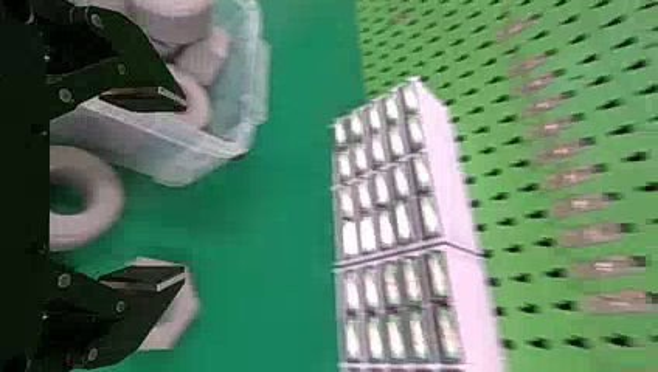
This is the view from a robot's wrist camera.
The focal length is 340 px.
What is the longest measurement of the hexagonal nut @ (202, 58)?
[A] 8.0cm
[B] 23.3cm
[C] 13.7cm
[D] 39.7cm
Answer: A
